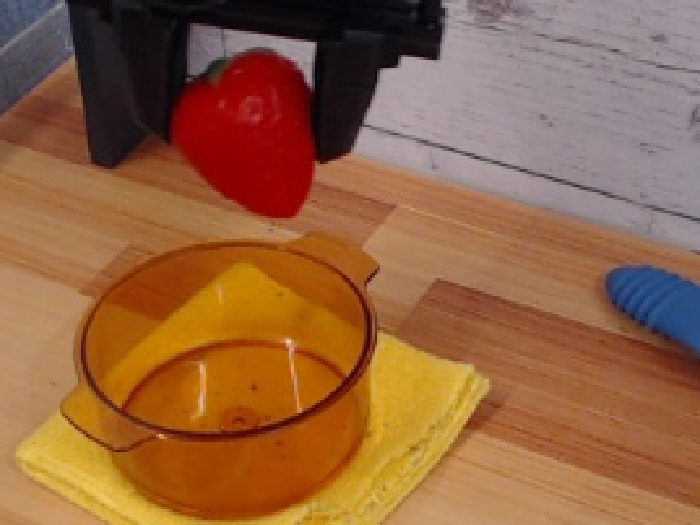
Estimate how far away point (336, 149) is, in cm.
44.6
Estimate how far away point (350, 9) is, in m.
0.412
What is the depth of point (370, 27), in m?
0.410
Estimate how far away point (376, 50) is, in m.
0.412
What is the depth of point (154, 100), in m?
0.436
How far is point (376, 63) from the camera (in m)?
0.417
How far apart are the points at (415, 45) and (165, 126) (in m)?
0.076
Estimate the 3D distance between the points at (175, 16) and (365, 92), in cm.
5.4
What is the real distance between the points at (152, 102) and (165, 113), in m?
0.005
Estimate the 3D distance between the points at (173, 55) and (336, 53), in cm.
4.8
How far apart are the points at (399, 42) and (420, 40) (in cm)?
0.6
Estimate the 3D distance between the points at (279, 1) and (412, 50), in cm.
3.7
